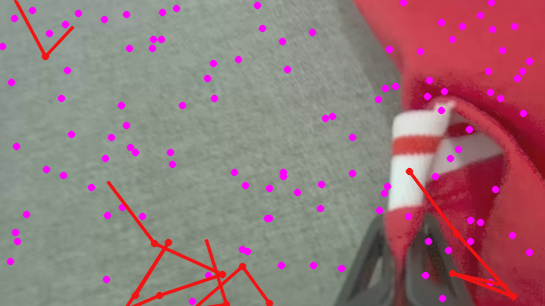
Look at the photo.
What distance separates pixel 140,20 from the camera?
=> ~18.3 cm
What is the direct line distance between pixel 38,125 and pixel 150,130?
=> ~3.4 cm
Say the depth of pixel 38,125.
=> ~15.6 cm
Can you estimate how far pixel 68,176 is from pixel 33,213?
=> ~1.3 cm
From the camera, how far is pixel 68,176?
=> ~14.0 cm
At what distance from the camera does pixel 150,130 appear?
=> ~14.6 cm
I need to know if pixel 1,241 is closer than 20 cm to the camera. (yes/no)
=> yes
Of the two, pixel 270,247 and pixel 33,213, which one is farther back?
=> pixel 33,213
